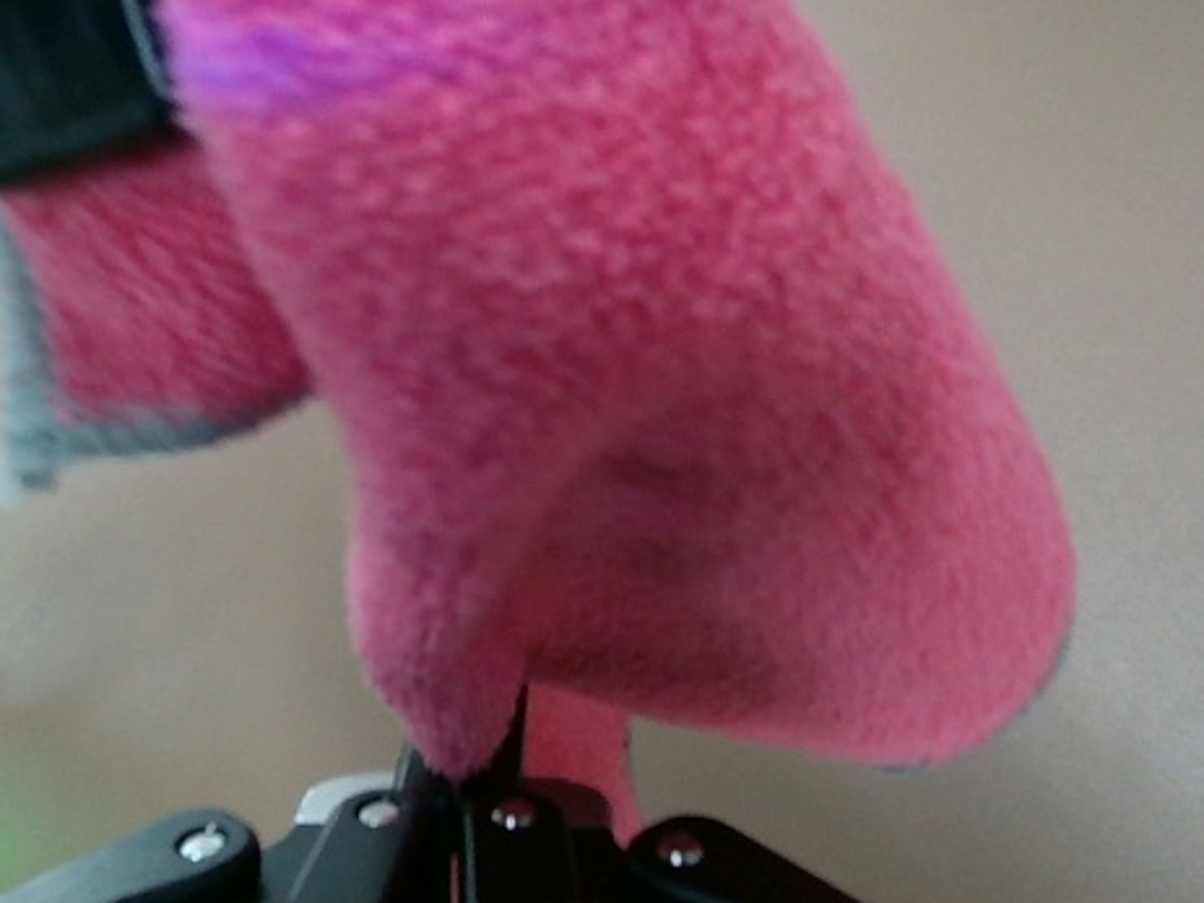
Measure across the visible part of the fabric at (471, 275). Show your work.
Physical span ≈ 9.7 cm
Opposite edges: (14, 275), (947, 275)
Span in the image = 947 - 14 = 933 px
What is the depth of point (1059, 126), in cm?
45.4
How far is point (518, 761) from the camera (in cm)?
13.5
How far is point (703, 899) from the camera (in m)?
0.101
